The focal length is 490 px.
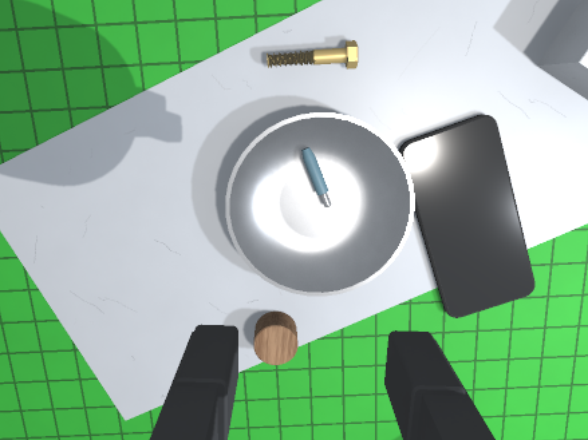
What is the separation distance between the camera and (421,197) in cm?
35.5

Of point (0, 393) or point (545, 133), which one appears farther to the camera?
point (0, 393)

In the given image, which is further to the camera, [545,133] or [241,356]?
[241,356]

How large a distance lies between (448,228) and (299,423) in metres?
0.204

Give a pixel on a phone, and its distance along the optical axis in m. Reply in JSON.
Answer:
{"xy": [469, 215], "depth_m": 0.360}

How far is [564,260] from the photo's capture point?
381 mm

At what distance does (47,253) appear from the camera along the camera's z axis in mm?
366

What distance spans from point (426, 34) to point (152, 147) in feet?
0.674

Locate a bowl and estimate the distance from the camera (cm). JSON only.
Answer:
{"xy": [299, 218], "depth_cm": 36.1}

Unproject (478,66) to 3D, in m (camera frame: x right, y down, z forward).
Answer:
(0.127, -0.106, 0.341)

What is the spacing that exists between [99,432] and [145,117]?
26.8cm

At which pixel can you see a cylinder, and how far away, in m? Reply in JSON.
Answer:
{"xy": [275, 339], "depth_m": 0.362}

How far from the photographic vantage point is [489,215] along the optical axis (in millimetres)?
360

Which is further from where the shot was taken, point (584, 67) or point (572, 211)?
point (572, 211)

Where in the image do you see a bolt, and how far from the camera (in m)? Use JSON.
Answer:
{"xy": [319, 56], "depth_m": 0.323}

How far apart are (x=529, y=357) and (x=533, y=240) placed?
0.331ft

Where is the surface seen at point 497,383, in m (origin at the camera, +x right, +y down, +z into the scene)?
(0.167, 0.135, 0.408)

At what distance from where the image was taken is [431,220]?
14.17 inches

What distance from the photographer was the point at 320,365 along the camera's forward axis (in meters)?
0.399

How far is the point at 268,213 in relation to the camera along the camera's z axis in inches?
14.11

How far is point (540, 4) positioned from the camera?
0.332 meters

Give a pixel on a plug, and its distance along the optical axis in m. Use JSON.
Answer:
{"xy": [316, 175], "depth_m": 0.342}
